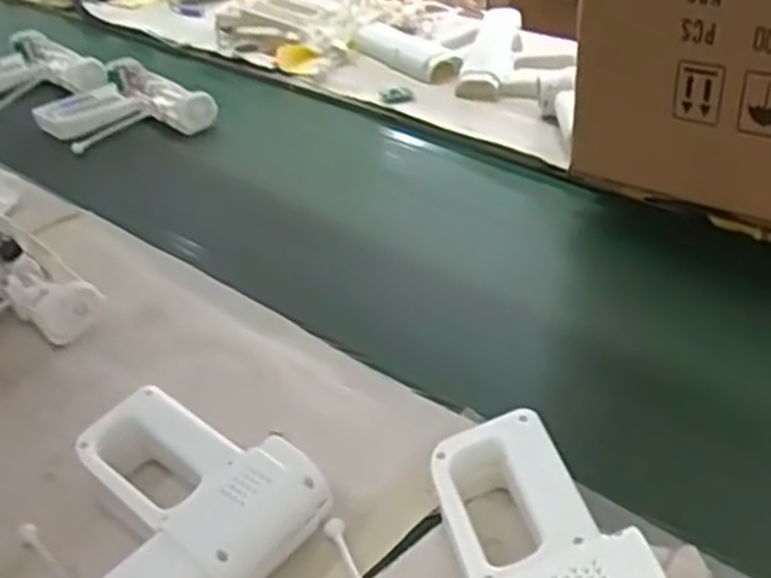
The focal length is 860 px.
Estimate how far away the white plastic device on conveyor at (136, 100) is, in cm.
125.8
